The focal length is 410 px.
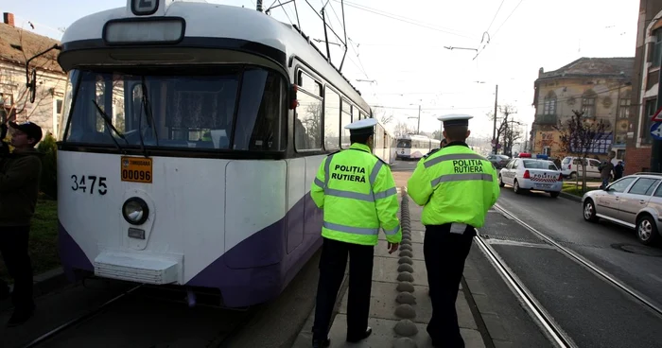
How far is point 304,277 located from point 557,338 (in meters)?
3.13

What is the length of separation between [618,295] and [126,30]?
6.65m

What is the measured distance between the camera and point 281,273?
3.76 meters

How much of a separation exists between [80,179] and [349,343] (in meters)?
2.86

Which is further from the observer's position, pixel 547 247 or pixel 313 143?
pixel 547 247

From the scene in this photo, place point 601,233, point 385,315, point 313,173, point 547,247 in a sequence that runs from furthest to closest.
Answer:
1. point 601,233
2. point 547,247
3. point 313,173
4. point 385,315

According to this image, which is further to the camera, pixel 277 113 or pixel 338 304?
pixel 338 304

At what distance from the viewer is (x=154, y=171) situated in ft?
11.5

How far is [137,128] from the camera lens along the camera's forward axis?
3.63 m

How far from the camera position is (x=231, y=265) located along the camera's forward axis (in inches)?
137

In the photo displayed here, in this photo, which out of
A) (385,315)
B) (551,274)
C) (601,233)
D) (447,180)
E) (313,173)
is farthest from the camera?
(601,233)

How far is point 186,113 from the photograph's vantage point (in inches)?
141

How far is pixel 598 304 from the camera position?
5.18 m

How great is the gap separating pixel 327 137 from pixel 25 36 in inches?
939

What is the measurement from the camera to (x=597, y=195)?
1098cm

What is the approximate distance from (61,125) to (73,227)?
988mm

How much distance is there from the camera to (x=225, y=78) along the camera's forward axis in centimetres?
353

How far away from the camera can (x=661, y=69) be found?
37.9 feet

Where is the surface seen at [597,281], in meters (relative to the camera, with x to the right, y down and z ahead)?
(3.97, 1.60, 6.08)

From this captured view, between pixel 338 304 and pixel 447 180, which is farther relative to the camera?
pixel 338 304

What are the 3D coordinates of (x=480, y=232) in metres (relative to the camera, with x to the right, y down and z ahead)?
(3.40, 1.32, 9.25)

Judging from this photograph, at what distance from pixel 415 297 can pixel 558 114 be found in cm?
5775

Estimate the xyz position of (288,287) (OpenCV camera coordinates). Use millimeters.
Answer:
(-549, 1475, 5324)
